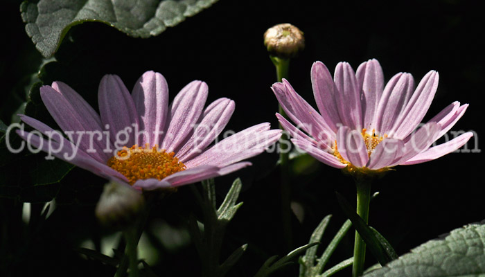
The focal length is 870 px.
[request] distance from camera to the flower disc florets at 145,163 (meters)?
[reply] The depth is 0.183 m.
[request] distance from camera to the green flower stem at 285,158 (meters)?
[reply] The depth is 0.192 m.
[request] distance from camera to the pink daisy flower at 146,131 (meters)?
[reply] The depth is 0.191 m.
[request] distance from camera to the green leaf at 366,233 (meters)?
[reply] The depth is 0.165 m.
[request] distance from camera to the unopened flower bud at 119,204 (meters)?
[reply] The depth is 0.142 m.
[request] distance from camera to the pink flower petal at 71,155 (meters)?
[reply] The depth is 0.155 m.
